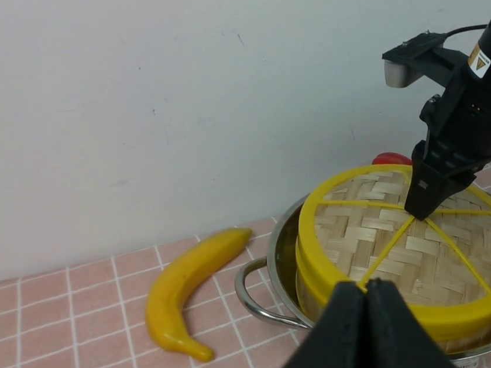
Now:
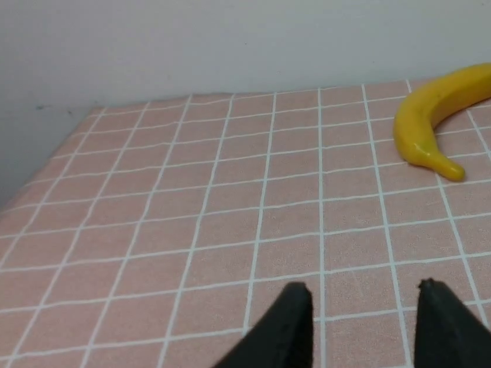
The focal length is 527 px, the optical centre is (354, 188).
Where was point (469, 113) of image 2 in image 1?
[215, 279]
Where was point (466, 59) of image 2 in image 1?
[208, 219]
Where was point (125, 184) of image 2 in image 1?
out of view
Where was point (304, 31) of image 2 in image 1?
[42, 221]
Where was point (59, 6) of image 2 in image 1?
out of view
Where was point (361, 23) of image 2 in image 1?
[103, 206]
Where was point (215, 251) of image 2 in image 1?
out of view
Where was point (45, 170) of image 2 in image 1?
out of view
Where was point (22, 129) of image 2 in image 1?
out of view
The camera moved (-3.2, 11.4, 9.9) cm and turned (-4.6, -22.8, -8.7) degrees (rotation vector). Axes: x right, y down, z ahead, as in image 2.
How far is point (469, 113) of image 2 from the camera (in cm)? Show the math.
In image 1: (215, 279)
Lens distortion: small
Corrected for the turn = (215, 279) rotated by (4.6, 22.8, 8.7) degrees = (419, 228)
Shift in y = 228 - 113 = 115 px
Pixels from centre = 228 - 188 = 40 px
Depth = (focal length × move down - pixels from centre × move ahead) / shift = (527 × 11.4 - 40 × 9.9) / 115 = (6007.8 - 396) / 115 = 5611.8 / 115 = 48.8 cm
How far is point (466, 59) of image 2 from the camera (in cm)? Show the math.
In image 1: (208, 219)
Lens distortion: small
Corrected for the turn = (208, 219) rotated by (4.6, 22.8, 8.7) degrees = (421, 170)
Shift in y = 170 - 59 = 111 px
Pixels from centre = 170 - 188 = -18 px
Depth = (focal length × move down - pixels from centre × move ahead) / shift = (527 × 11.4 - (-18) × 9.9) / 111 = (6007.8 - (-178.2)) / 111 = 6186 / 111 = 55.7 cm
